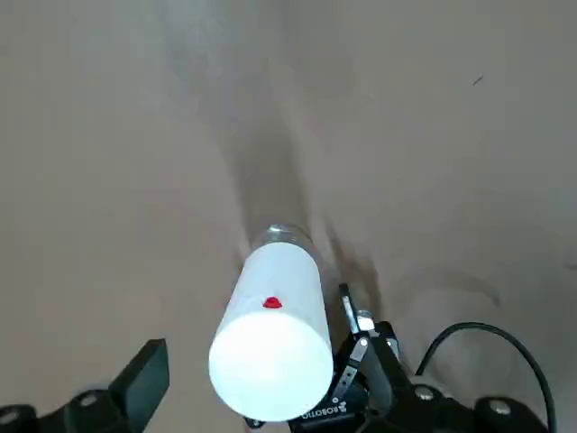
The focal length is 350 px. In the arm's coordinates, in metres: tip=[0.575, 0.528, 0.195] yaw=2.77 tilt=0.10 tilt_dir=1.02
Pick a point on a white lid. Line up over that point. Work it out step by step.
White lid: pixel (271, 324)
Going straight down, the gripper lands at: (270, 340)
Error right in the picture ~ 0.001 m
Error up in the picture ~ 0.011 m
Picture right, in the arm's axes = (cos(yaw), sin(yaw)) = (cos(2.77), sin(2.77)) = (-0.932, 0.363)
Picture up, in the arm's axes = (-sin(yaw), cos(yaw)) = (-0.363, -0.932)
Move = error right * picture right + error up * picture up = 0.001 * (-0.932, 0.363) + 0.011 * (-0.363, -0.932) = (-0.005, -0.010) m
New position = tip + move = (0.575, 0.528) + (-0.005, -0.010) = (0.570, 0.518) m
Length of the move = sqrt((-0.005)**2 + (-0.010)**2) = 0.011 m
Lined up already (within 0.02 m)? 0.011 < 0.02, so yes
